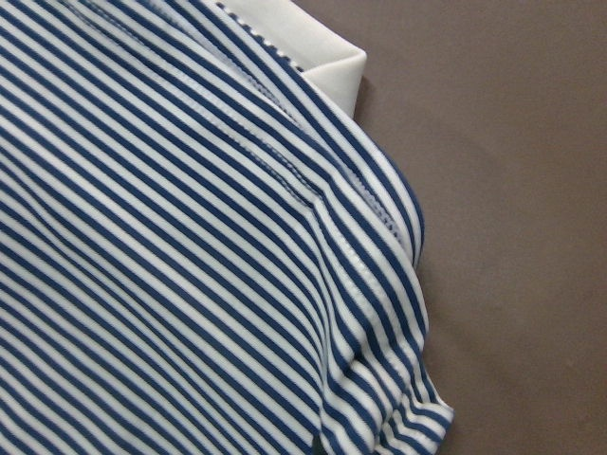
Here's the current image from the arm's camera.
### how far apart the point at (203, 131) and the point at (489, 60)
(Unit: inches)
4.6 in

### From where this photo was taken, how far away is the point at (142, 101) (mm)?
169 mm

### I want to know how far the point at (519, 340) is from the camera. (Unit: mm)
173 mm

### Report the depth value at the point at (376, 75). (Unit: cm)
17.7 cm

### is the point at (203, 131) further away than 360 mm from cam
no

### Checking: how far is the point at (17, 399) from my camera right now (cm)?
16.8 cm

